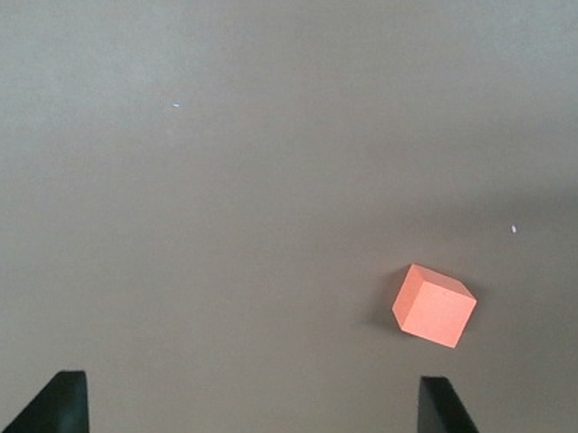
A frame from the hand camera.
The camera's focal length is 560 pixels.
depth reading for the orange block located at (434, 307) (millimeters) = 596
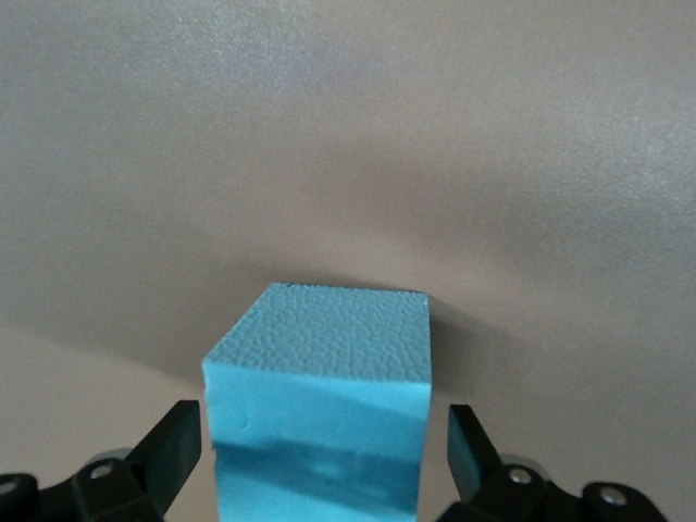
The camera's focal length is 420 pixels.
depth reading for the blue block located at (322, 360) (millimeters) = 113
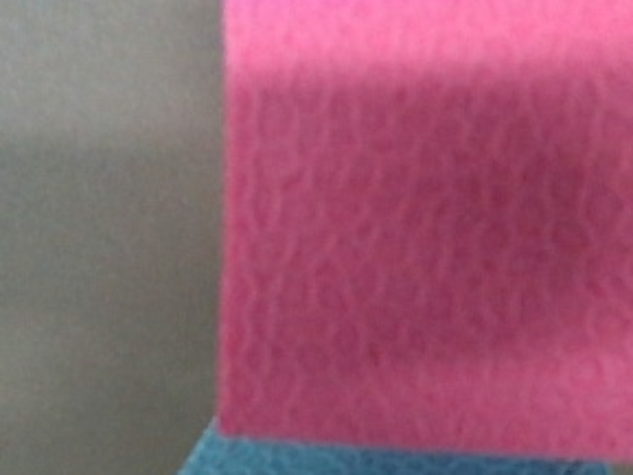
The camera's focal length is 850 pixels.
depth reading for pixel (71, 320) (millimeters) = 158
